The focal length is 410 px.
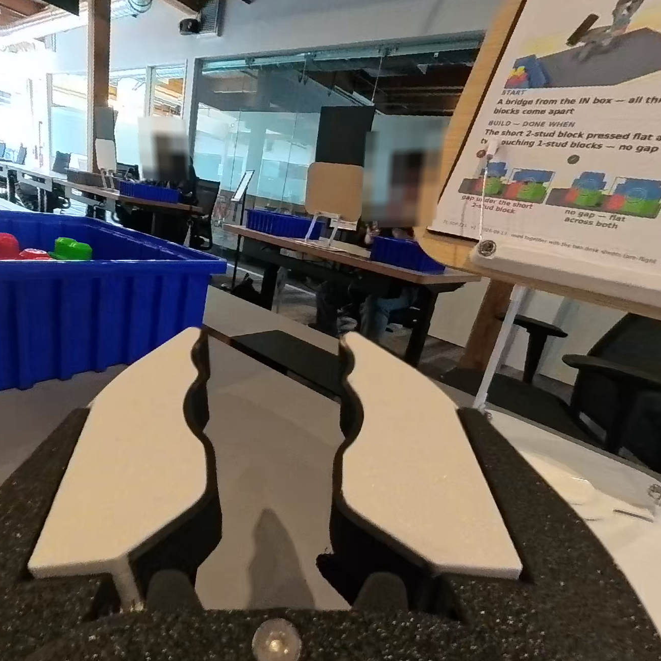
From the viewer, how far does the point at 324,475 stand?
0.28m

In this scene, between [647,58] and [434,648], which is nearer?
[434,648]

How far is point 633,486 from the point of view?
0.37 m

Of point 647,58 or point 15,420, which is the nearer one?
point 15,420

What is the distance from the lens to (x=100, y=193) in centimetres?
294.7

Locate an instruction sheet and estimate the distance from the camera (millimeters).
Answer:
[607,115], 316 millimeters

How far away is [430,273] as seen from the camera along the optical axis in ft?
6.24

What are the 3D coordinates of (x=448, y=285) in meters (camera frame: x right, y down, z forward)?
(0.534, -0.193, 2.076)

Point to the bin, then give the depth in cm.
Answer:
[1, 326], 26.2 cm

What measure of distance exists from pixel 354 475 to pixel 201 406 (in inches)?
1.78

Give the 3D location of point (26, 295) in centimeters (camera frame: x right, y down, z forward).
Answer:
(-22.0, -2.3, 26.9)

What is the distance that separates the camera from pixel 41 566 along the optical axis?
0.05 meters

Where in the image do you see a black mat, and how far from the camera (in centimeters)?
(291, 363), 47.3 centimeters

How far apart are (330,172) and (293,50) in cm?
343.5

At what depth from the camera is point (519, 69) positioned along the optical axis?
0.35 meters

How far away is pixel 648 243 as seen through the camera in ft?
0.95

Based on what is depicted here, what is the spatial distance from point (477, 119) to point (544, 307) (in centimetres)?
347.5

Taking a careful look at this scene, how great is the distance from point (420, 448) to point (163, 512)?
0.05 metres

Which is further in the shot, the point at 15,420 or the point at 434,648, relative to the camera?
the point at 15,420

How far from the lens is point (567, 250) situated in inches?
12.21
